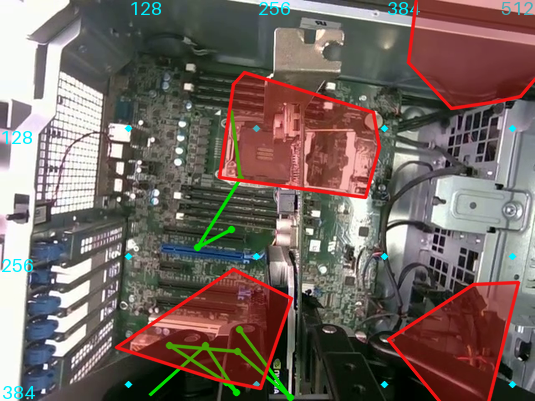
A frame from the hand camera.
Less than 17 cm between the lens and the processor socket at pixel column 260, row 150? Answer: No
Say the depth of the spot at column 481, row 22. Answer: Approximately 21.1 cm
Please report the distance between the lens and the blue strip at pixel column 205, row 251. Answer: Approximately 36.3 cm
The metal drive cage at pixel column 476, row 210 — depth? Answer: Approximately 29.0 cm
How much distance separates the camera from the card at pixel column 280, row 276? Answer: Approximately 13.8 cm
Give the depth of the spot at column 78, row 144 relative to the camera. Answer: Approximately 28.4 cm
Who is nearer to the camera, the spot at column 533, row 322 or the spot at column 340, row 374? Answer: The spot at column 340, row 374
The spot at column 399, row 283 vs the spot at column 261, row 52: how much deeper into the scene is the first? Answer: Approximately 4.8 cm
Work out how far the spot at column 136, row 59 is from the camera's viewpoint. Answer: Approximately 35.2 cm
